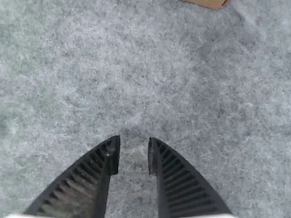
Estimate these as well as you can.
The surface at 167,31 lies at a distance from the surface at 128,31 of about 25 mm.
The distance from the camera to the surface at 128,31 is 150 mm.
The range from the camera to the surface at 276,166 is 152 mm.
